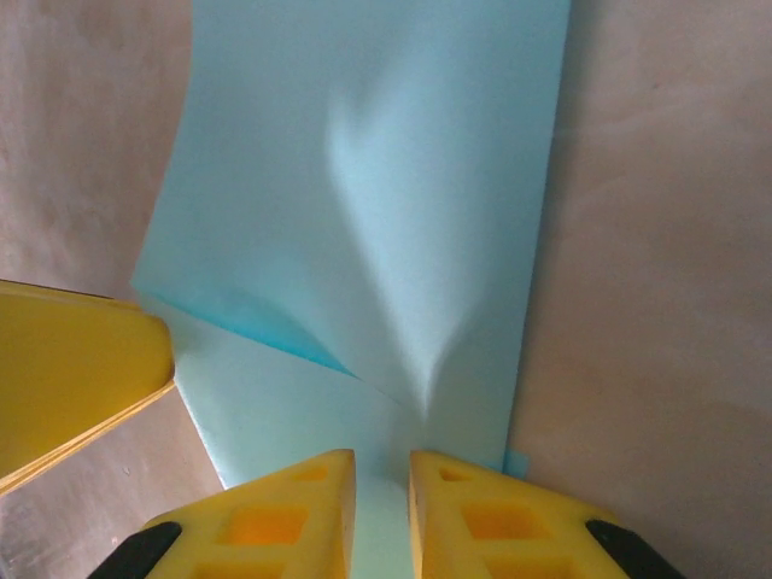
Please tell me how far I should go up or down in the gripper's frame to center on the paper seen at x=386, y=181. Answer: Up by 53 millimeters
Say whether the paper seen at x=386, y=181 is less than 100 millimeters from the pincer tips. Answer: Yes
